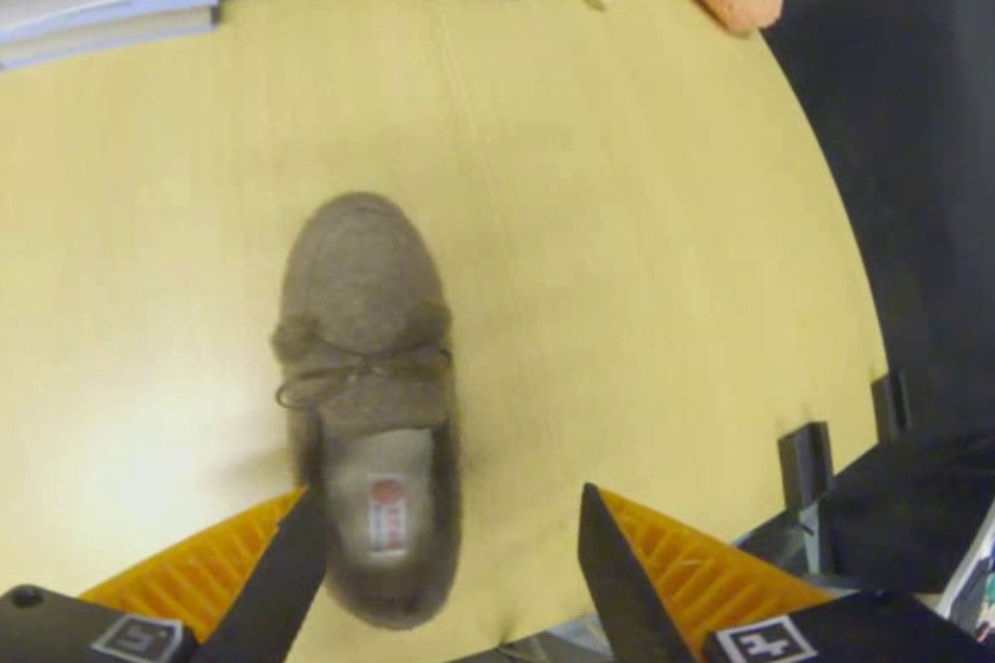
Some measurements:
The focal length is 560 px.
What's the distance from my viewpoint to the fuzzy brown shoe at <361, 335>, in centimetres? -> 23.2 centimetres
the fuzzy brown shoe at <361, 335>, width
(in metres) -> 0.071 metres
